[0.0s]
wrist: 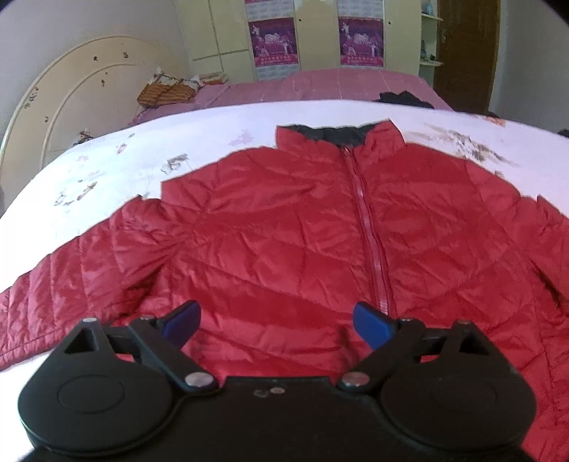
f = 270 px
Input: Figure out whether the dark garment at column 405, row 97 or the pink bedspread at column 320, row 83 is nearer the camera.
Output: the dark garment
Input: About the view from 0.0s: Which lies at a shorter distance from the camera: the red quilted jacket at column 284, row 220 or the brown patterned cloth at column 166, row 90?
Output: the red quilted jacket
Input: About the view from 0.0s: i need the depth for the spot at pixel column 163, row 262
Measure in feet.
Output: 0.8 ft
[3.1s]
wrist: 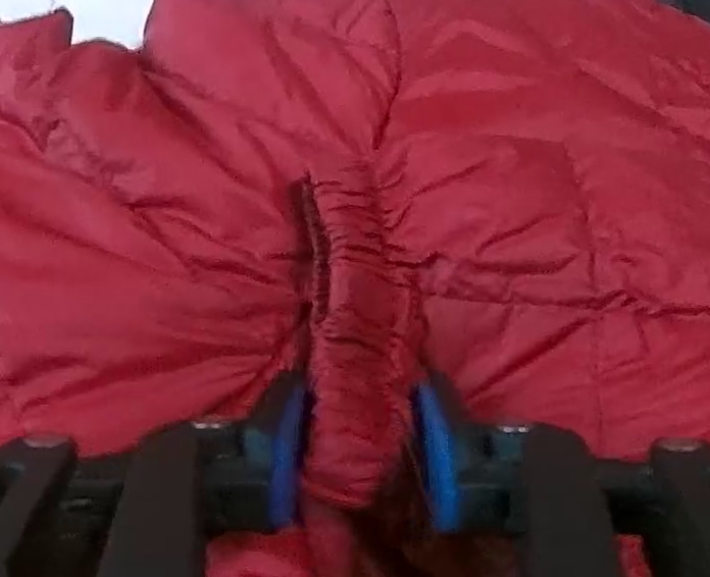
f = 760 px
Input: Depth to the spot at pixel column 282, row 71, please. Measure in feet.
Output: 0.7 ft
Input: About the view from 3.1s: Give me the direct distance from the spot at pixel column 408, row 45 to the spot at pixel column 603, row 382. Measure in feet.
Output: 0.4 ft
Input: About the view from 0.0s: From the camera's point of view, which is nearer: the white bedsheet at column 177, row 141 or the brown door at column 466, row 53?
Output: the white bedsheet
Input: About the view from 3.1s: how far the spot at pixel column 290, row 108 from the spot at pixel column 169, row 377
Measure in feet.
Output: 0.3 ft
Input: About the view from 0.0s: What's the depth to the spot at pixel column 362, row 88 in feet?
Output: 4.1 ft
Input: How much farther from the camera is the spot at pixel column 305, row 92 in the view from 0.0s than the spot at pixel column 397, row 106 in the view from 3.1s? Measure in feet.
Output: 3.4 ft
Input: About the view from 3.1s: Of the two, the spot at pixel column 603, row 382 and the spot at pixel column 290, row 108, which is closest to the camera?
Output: the spot at pixel column 603, row 382
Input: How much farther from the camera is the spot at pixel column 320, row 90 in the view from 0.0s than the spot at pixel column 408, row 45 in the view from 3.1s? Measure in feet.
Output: 3.4 ft
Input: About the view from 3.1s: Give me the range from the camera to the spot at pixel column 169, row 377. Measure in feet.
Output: 0.5 ft
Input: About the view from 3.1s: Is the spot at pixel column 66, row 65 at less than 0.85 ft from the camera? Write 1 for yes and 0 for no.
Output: 1
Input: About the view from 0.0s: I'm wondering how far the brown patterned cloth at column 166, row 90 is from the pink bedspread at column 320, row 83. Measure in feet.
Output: 3.2 ft
